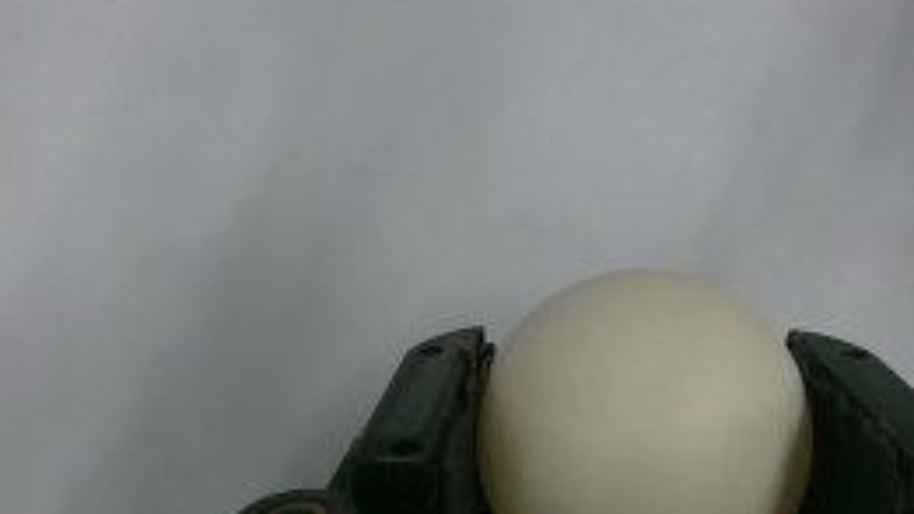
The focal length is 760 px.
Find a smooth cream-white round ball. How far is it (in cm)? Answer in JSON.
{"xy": [642, 431], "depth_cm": 6.9}
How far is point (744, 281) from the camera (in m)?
0.149
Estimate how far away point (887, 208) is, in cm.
15.4
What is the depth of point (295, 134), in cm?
14.5
